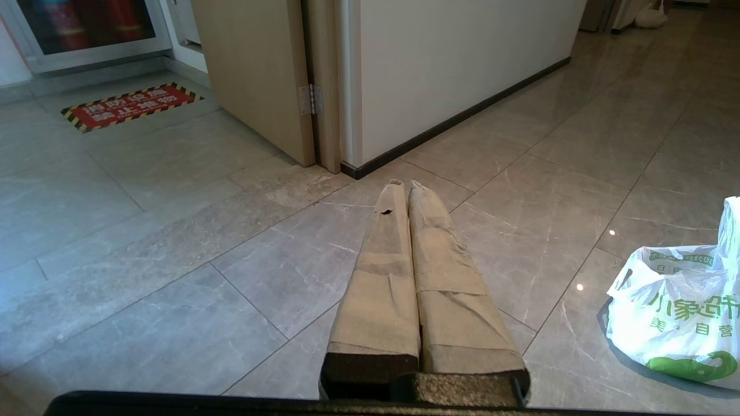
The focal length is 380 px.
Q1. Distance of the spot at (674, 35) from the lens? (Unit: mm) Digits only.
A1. 3392

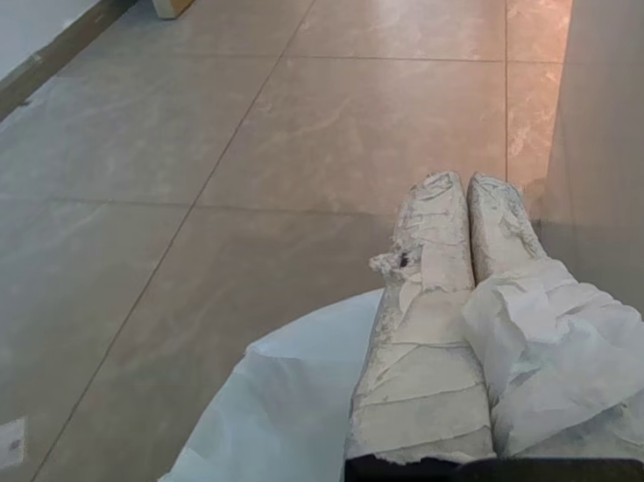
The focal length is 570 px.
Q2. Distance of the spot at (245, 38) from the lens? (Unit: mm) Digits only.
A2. 1701

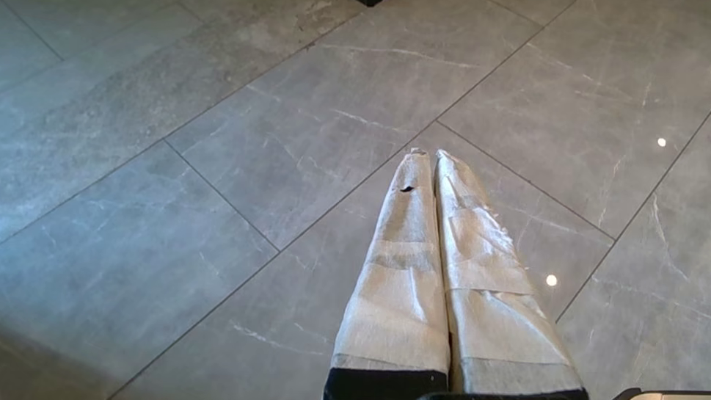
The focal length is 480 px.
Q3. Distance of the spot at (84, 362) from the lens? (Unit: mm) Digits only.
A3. 747

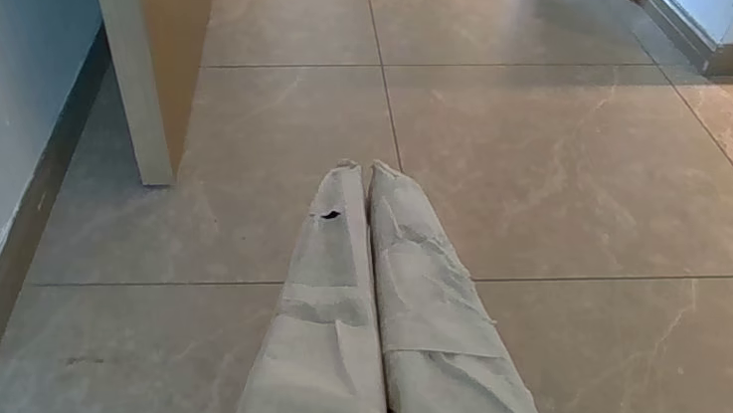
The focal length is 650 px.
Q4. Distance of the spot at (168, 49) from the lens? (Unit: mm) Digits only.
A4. 1060

